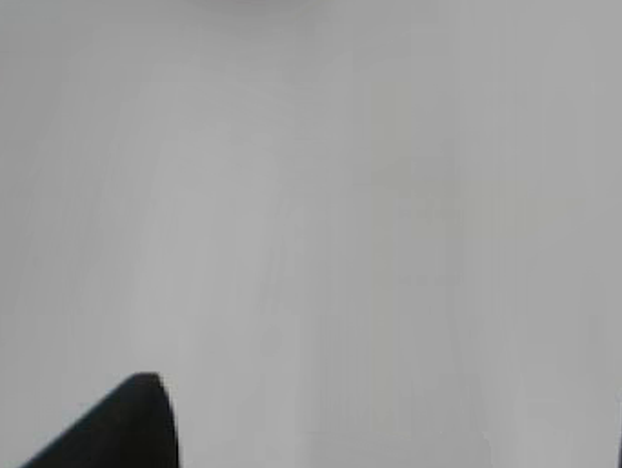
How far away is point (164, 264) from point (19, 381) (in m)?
0.064

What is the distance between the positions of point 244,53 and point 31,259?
132mm

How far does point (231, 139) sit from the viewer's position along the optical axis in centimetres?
37.9

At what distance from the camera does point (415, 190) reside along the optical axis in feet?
1.182

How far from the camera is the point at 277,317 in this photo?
1.072 ft

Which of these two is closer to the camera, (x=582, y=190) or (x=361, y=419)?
(x=361, y=419)

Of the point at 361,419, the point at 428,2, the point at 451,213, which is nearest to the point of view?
the point at 361,419

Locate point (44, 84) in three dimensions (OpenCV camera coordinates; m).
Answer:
(-0.112, -0.063, 0.399)

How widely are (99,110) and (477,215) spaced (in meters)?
0.165

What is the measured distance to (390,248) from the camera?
34.3cm

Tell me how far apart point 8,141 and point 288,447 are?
17.7 cm

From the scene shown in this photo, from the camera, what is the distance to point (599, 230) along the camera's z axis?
34.5 centimetres

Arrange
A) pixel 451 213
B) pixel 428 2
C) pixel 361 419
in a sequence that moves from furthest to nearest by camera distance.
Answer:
pixel 428 2 > pixel 451 213 > pixel 361 419

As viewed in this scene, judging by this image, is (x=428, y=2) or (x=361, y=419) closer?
(x=361, y=419)

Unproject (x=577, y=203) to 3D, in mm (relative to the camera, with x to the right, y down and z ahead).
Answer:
(108, -13, 354)

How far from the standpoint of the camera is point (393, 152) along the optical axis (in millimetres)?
372

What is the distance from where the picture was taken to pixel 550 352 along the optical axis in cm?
31.4

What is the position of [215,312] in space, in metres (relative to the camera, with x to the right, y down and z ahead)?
(-0.034, 0.028, 0.329)

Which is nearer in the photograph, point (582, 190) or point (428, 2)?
point (582, 190)

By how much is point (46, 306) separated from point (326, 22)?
0.183 metres

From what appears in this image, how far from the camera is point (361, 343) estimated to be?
0.320 metres

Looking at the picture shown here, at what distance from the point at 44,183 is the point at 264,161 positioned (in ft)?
0.280

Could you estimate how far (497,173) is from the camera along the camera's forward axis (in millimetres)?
364
